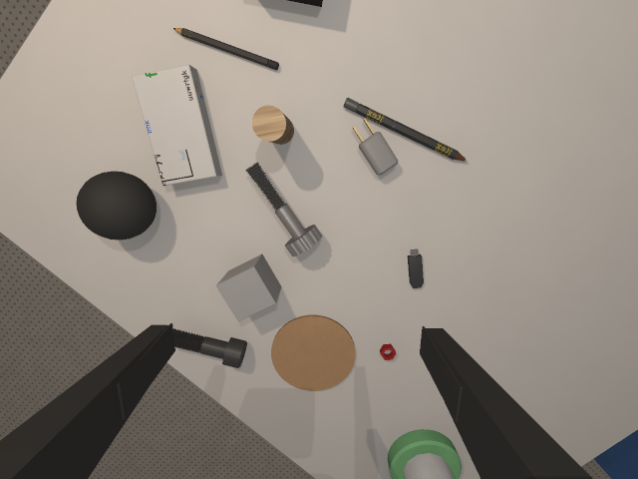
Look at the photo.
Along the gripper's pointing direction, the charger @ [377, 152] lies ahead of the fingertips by 0.211 meters.
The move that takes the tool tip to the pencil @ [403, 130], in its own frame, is 0.092 meters right, 0.095 meters up and 0.220 meters forward.
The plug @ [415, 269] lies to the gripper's right.
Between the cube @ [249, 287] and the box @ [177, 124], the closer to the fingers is the cube.
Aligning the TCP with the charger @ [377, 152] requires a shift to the right.
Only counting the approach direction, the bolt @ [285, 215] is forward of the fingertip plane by 0.205 meters.
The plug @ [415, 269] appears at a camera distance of 0.356 meters.
